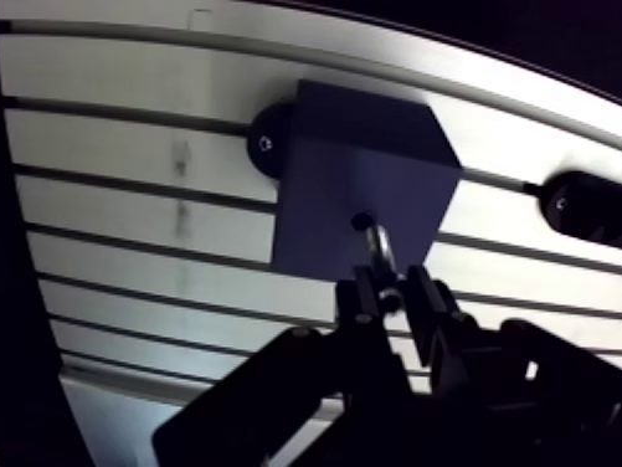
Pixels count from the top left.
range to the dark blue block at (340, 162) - 19.9 cm.
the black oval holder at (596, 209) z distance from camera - 26.9 cm.
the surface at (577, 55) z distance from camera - 23.0 cm.
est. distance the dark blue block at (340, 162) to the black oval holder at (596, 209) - 18.7 cm.
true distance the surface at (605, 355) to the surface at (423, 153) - 35.5 cm.
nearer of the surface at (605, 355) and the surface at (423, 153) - The surface at (423, 153).
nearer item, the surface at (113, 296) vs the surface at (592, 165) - The surface at (592, 165).
